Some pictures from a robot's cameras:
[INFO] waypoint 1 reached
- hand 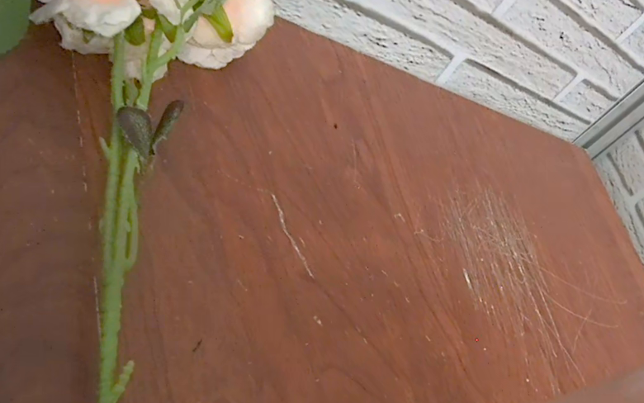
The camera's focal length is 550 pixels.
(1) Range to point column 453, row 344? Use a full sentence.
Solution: From the lens, point column 453, row 344 is about 35.1 centimetres away.
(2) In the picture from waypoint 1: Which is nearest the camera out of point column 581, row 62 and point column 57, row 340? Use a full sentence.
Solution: Of point column 581, row 62 and point column 57, row 340, the shallower in depth is point column 57, row 340.
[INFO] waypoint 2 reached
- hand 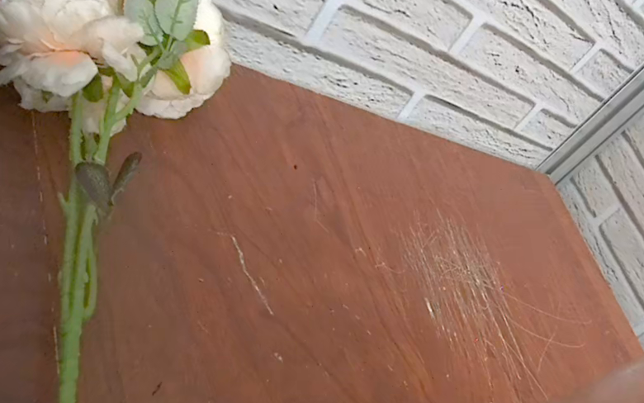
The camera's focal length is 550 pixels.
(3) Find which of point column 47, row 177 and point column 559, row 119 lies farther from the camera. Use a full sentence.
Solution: From the camera's viewpoint, the farther of point column 47, row 177 and point column 559, row 119 is point column 559, row 119.
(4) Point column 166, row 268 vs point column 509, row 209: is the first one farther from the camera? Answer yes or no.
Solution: No.
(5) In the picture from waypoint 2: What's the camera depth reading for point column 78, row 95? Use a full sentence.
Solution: The distance between the lens and point column 78, row 95 is 32.5 centimetres.
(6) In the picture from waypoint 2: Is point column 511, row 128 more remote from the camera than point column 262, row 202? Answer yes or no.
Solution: Yes.
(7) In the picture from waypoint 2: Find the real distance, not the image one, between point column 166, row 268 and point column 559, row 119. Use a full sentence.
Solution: Point column 166, row 268 and point column 559, row 119 sit about 56.3 centimetres from each other.
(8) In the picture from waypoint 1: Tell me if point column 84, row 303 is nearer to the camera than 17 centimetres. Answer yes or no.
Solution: No.
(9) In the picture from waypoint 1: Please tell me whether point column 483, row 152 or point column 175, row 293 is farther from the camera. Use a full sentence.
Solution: Checking point column 483, row 152 against point column 175, row 293, the farther from the camera turns out to be point column 483, row 152.
